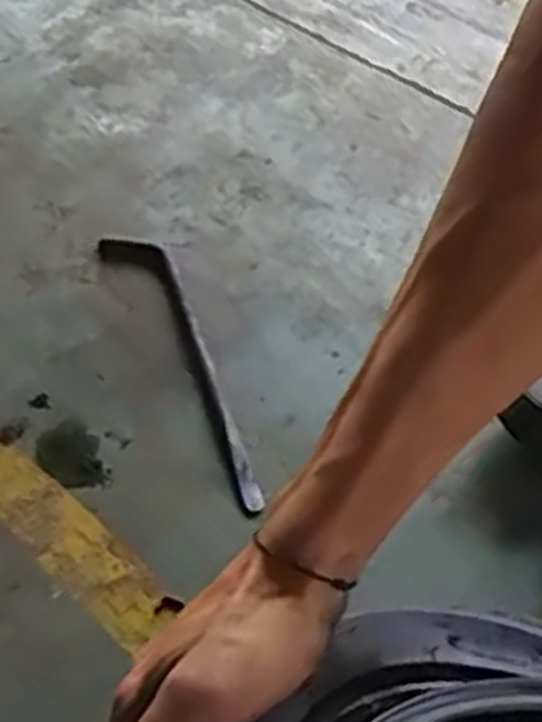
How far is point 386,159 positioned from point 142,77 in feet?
0.85

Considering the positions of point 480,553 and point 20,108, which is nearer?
point 480,553

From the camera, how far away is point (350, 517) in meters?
0.35

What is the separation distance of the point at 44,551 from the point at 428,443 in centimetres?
33.5

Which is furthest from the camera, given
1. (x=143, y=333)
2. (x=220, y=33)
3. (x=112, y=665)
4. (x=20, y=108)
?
(x=220, y=33)

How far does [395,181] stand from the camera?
869 mm

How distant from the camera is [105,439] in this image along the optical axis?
0.66m

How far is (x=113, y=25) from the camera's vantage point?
101.8cm

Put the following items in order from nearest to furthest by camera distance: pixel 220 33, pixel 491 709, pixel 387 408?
pixel 387 408 < pixel 491 709 < pixel 220 33

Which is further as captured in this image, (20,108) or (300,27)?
(300,27)

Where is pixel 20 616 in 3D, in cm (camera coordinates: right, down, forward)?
(-15.0, 15.3, 57.0)

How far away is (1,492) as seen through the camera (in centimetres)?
62.5

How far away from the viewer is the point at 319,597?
356mm

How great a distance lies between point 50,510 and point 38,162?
0.36 m

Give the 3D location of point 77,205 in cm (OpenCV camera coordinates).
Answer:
(-16.4, -13.1, 81.9)

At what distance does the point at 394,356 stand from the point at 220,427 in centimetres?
33.4

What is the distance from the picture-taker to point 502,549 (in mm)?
620

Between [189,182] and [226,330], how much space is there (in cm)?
18.7

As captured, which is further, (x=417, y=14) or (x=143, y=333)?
(x=417, y=14)

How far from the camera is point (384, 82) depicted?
0.99 metres

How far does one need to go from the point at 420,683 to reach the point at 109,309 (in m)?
0.41

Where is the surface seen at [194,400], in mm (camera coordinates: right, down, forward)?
(-54, 28, 680)

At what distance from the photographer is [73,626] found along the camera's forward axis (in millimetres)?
569
